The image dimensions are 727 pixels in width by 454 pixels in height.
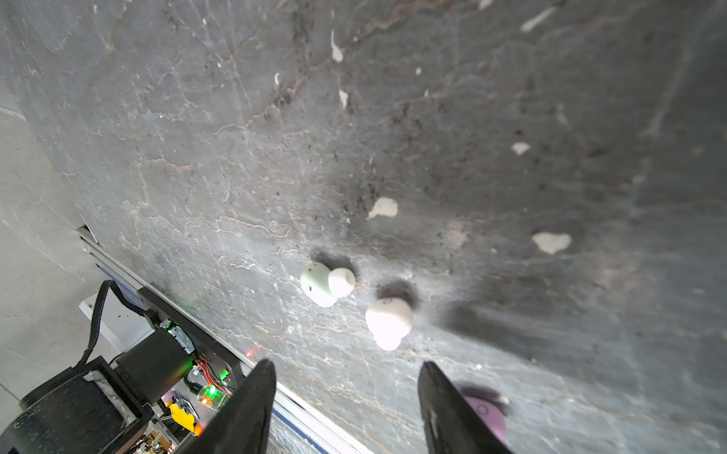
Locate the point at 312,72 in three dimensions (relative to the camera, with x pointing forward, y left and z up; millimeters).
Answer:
(89, 13, 51)

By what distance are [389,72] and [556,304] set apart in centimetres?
8.4

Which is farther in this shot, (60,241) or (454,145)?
(60,241)

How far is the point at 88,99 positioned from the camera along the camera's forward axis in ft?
0.637

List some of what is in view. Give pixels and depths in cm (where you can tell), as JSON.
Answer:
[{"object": "mint green earbud", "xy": [318, 284], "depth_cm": 11.7}, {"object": "pink earbud", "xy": [485, 416]}, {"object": "loose white earbud", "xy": [388, 320], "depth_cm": 10.7}]

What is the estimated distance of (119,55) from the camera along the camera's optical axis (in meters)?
0.146

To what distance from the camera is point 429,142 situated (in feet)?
0.258

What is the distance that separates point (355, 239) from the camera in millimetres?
111

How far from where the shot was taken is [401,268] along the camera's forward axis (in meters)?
0.105

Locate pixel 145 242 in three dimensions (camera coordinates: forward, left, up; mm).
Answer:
(268, 213, -14)

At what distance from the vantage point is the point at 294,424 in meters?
0.263

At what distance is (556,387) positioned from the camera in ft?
0.298

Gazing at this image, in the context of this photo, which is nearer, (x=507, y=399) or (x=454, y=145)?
(x=454, y=145)

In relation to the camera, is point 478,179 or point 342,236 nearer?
point 478,179

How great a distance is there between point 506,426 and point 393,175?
0.114 metres

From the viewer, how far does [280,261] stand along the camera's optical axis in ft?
0.490

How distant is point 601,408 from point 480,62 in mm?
111

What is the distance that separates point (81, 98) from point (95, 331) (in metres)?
0.220
